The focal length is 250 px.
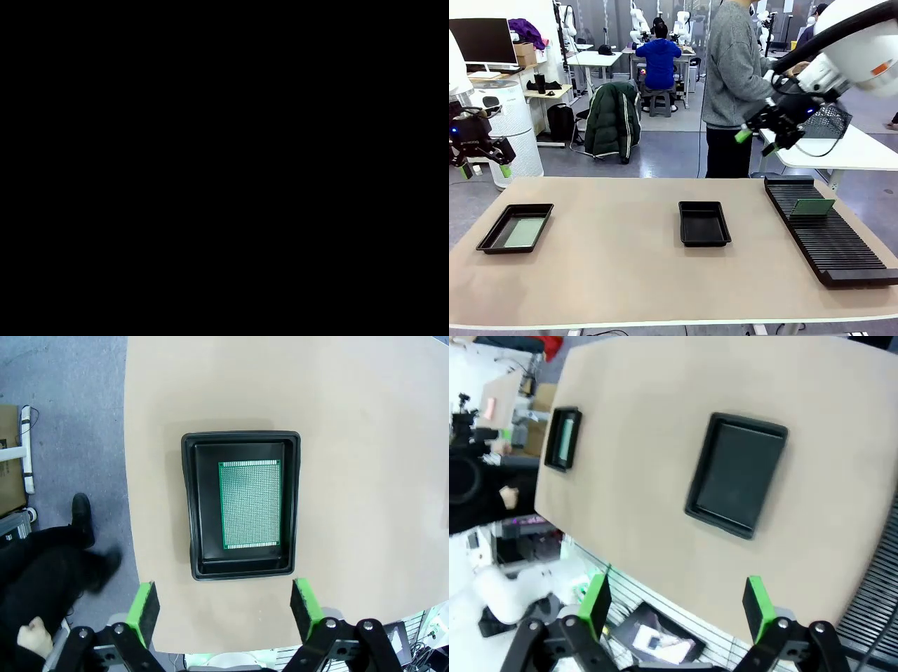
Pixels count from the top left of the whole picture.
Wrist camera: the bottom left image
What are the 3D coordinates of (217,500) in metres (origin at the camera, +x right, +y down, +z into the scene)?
(-0.010, -0.009, 0.326)

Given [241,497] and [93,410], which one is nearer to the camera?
[241,497]

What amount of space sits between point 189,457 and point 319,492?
7.21 inches

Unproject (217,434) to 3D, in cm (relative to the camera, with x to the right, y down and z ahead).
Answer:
(-0.7, -8.1, 27.1)

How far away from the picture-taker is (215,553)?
346 mm

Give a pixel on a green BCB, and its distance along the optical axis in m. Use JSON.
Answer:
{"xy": [250, 504], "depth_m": 0.330}

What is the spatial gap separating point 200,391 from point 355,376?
0.716 ft

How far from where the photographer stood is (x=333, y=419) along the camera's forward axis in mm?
307

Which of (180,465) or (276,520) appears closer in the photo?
(180,465)

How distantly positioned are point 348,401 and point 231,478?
198mm

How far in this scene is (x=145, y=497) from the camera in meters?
0.321

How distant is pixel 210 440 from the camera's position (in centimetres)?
27.6

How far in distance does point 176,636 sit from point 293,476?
0.319 meters

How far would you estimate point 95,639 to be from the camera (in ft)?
0.300

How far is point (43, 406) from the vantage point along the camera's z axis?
101.5 centimetres

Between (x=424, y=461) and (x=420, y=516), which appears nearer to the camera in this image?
(x=424, y=461)

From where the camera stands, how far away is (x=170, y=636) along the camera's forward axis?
38.9 cm

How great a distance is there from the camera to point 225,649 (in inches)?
15.98
